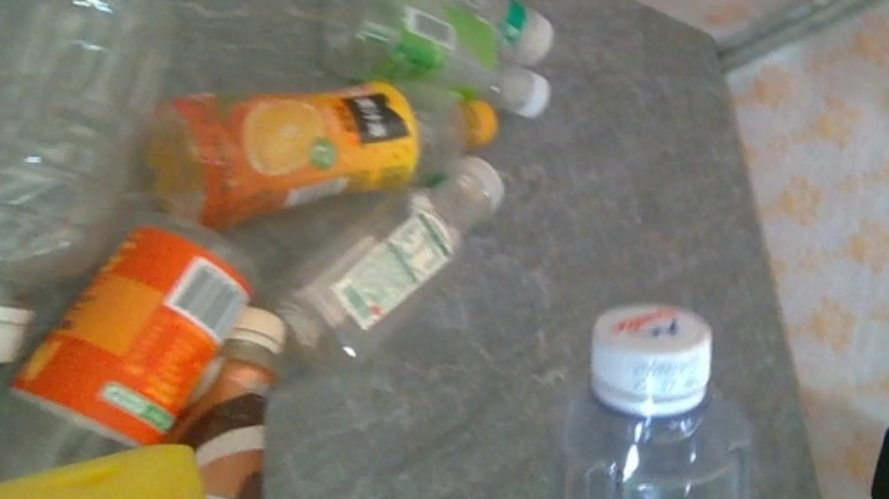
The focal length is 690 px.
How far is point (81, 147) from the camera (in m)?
0.27
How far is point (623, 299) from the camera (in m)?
0.56
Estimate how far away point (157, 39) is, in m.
0.30
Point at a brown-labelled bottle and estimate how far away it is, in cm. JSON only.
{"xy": [223, 423], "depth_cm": 29.1}
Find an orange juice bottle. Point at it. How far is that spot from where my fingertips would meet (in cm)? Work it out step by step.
Where the fingertips would meet: at (535, 461), depth: about 9.4 cm
Orange juice bottle: at (230, 161), depth: about 30.8 cm
Forward = object depth - fingertip depth = 30.8 - 9.4 = 21.4 cm
Right of the fingertips: about -13.5 cm
Down from the fingertips: about -5.6 cm
Straight-line distance = sqrt(forward^2 + right^2 + down^2) = sqrt(21.4^2 + (-13.5)^2 + (-5.6)^2) = 25.9 cm
